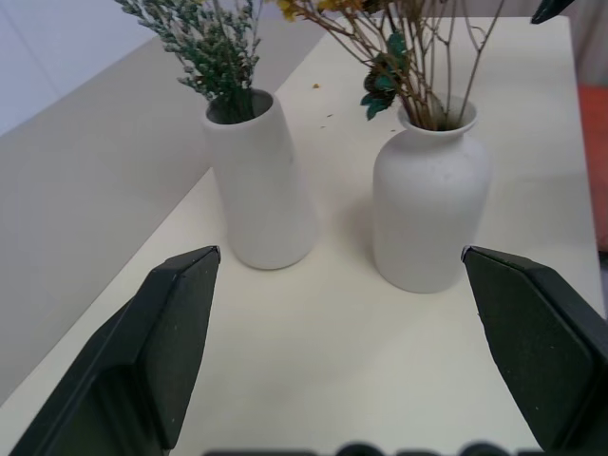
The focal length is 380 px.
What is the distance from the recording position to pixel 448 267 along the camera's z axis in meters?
0.275

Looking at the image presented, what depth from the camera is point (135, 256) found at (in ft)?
1.225

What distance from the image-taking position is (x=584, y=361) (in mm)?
60

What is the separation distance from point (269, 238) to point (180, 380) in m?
0.233

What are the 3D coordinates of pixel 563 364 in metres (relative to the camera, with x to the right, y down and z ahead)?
(0.045, 0.024, 0.065)

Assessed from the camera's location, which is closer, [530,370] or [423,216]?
[530,370]

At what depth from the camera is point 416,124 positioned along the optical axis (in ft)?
0.774

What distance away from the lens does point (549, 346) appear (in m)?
0.068

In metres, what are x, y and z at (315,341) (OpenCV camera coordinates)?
(0.009, 0.085, 0.285)

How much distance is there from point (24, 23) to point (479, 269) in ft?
2.440

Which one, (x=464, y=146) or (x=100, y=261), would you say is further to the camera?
(x=100, y=261)

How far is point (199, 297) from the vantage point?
85 millimetres

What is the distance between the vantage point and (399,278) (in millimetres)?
293

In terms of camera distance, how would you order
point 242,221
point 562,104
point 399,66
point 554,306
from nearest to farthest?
point 554,306, point 399,66, point 242,221, point 562,104

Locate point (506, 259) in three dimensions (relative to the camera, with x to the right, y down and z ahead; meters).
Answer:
(0.047, 0.007, 0.086)

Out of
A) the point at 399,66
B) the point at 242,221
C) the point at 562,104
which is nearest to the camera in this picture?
the point at 399,66

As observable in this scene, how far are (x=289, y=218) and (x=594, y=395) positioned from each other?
25.5 cm

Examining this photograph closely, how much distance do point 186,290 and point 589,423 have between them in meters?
0.075

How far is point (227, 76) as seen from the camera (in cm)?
24.2

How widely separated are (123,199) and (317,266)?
0.253 m

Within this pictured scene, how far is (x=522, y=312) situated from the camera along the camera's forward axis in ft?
0.251

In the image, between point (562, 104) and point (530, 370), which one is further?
point (562, 104)

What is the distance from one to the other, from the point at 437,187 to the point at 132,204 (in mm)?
342
